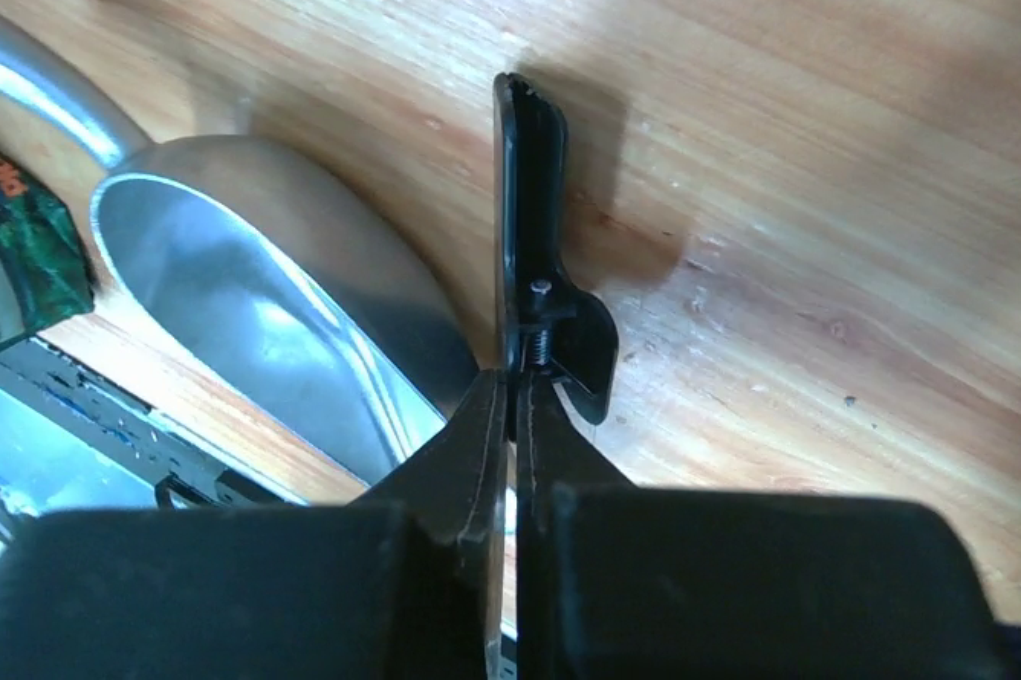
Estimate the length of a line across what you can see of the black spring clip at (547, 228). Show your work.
Actual size ~ 6.2 cm
Edges: (533, 87), (564, 385)
Size in the image = sqrt((564 - 533)**2 + (385 - 87)**2) = 300 px
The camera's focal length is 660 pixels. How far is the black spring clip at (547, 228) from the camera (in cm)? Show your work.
Distance = focal length * actual size / size in the image = 660 * 6.2 / 300 = 13.6 cm
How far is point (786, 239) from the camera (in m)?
0.128
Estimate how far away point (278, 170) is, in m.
0.152
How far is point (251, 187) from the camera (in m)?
0.144
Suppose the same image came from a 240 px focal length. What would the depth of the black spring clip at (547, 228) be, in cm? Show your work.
Distance = focal length * actual size / size in the image = 240 * 6.2 / 300 = 5.0 cm
